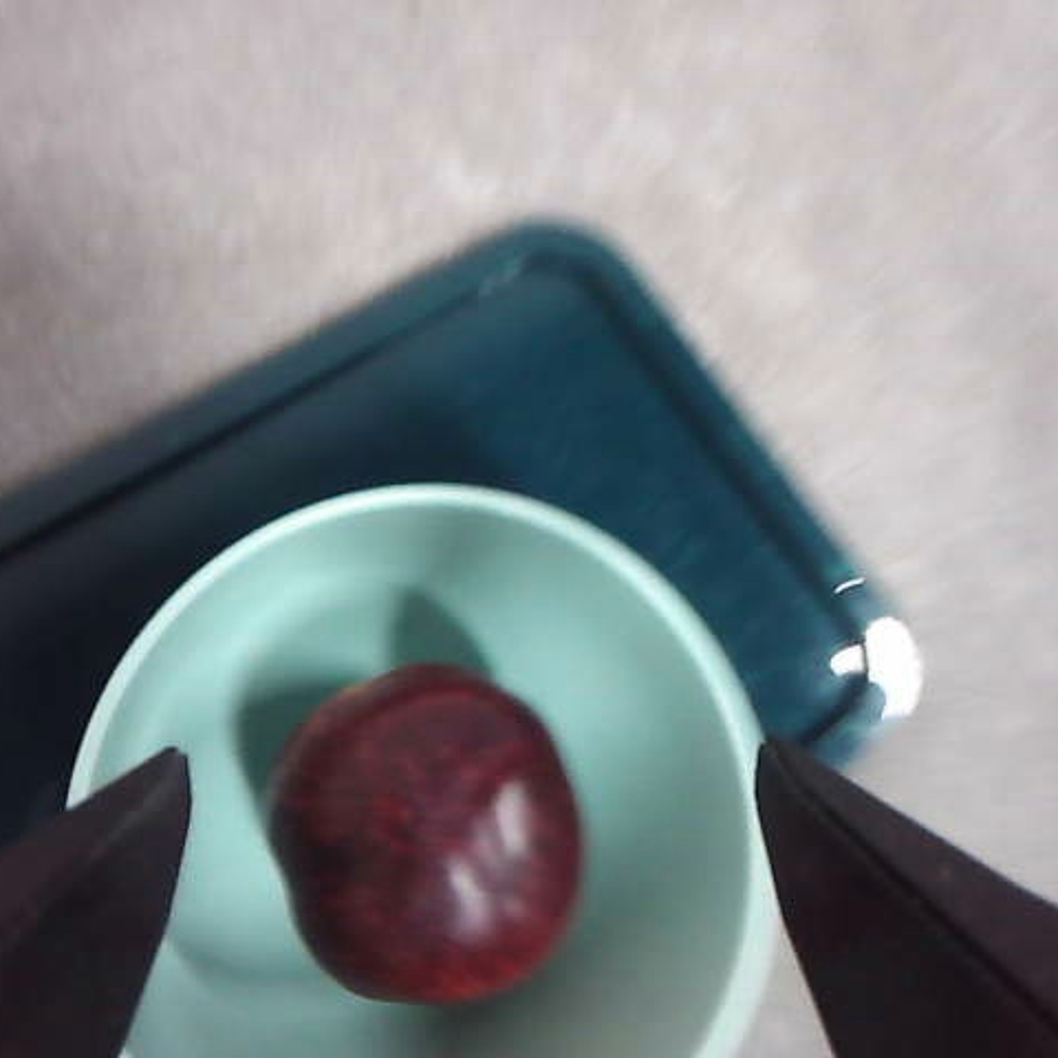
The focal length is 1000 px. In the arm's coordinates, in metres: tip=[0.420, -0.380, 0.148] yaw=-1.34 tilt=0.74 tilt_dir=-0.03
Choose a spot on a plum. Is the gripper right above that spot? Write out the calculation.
Plum: at (474, 884)
Going straight down, the gripper lands at: (415, 806)
Error right in the picture ≈ 0.009 m
Error up in the picture ≈ -0.012 m
Picture right, in the arm's axes = (cos(yaw), sin(yaw)) = (cos(-1.34), sin(-1.34)) = (0.229, -0.973)
Picture up, in the arm's axes = (-sin(yaw), cos(yaw)) = (0.973, 0.229)
Move = error right * picture right + error up * picture up = 0.009 * (0.229, -0.973) + (-0.012) * (0.973, 0.229) = (-0.010, -0.012) m
Goal = tip + move = (0.420, -0.380) + (-0.010, -0.012) = (0.410, -0.392) m
Length of the move = sqrt((-0.010)^2 + (-0.012)^2) = 0.016 m
Lined up (within 0.02 m)? 0.016 < 0.02, so yes
